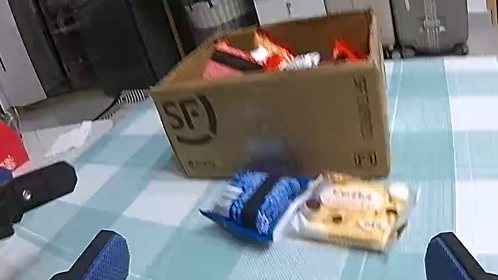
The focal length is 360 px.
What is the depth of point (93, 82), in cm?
261.0
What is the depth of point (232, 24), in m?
2.000
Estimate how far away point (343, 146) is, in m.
0.301
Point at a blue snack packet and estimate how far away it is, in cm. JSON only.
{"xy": [255, 199], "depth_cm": 28.8}
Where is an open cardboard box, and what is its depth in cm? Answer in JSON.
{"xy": [277, 117], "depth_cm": 30.5}
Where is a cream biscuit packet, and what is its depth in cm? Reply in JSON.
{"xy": [356, 208], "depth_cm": 26.4}
